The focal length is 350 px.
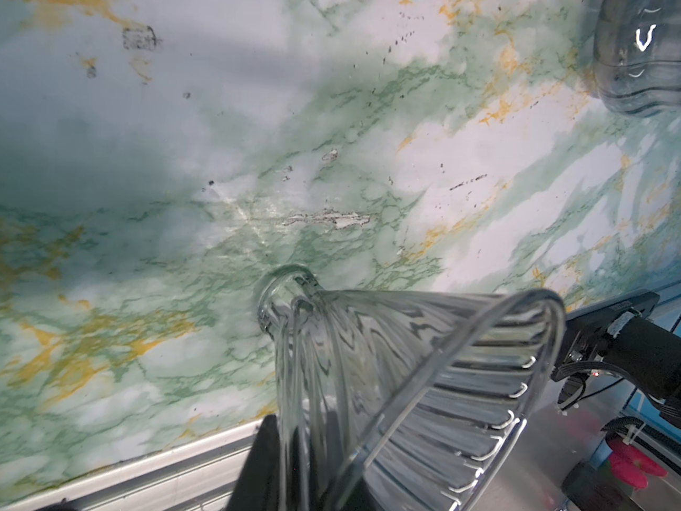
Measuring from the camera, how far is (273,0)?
10.3 cm

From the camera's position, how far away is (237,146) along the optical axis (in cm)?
11.7

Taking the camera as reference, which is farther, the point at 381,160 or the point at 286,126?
the point at 381,160

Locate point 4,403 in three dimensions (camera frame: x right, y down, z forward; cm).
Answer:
(-11.3, 4.7, 11.0)

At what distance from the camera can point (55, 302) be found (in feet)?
0.34

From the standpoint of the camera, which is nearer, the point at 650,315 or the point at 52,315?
the point at 52,315

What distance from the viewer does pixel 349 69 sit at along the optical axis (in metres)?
0.13

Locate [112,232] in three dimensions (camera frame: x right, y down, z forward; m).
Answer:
(-0.074, -0.007, 0.106)

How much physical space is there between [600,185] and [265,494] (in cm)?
31.6

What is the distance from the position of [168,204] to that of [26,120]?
4.3 centimetres

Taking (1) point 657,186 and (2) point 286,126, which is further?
(1) point 657,186

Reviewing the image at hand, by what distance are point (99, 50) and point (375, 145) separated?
103 millimetres

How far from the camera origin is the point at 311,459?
8.0 centimetres

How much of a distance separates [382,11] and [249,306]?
0.391 ft

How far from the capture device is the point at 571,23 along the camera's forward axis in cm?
18.7

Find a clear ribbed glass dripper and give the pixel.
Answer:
(401, 374)

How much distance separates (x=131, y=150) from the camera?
0.10 metres

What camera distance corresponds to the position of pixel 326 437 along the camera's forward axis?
0.276ft
